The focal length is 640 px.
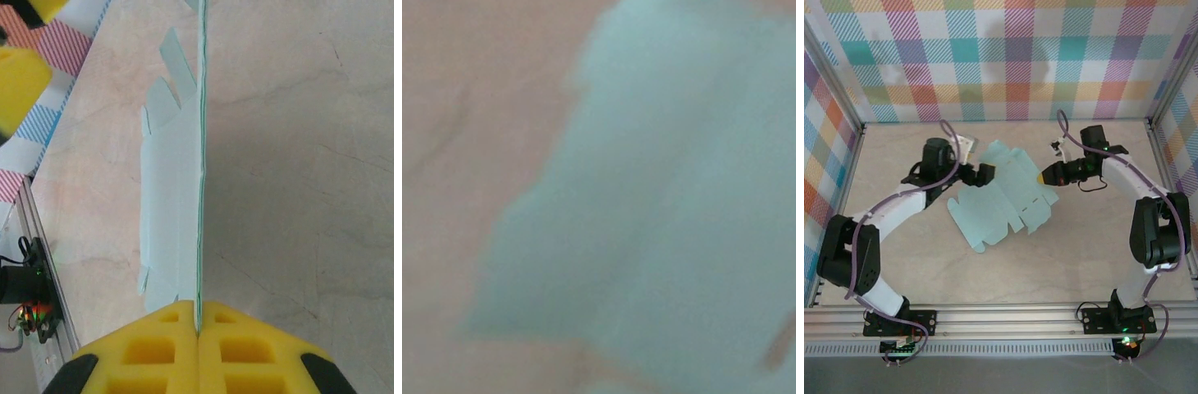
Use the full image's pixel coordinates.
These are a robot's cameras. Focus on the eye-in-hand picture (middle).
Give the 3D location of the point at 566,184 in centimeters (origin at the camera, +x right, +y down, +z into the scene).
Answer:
(-0.7, -0.3, 15.1)

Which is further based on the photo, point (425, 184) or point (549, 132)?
point (549, 132)

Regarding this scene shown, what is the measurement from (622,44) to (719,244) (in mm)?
57

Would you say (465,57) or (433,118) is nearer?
(433,118)

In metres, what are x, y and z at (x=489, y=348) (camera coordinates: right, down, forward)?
(-0.045, 0.063, 0.278)

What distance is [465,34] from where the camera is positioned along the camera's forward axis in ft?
1.222

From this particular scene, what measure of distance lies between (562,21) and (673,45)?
25.8 cm

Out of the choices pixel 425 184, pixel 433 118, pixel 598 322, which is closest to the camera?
pixel 598 322

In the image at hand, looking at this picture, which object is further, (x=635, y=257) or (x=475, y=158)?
(x=475, y=158)

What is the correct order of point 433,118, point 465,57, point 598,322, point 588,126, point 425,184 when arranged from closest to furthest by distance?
point 588,126, point 598,322, point 425,184, point 433,118, point 465,57

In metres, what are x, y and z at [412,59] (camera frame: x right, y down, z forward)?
(-0.101, -0.076, 0.359)

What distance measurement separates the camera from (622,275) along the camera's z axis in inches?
6.53

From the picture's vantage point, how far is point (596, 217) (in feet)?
0.515

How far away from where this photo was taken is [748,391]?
16.7 cm

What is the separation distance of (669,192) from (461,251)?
165mm

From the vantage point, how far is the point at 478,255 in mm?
300

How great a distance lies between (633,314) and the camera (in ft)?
0.548

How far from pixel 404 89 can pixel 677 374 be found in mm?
241

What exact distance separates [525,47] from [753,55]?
242mm

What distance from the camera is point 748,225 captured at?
0.158 m

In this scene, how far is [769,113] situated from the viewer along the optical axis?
153mm

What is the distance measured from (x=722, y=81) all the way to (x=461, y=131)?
8.33 inches

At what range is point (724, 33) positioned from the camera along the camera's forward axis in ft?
0.470
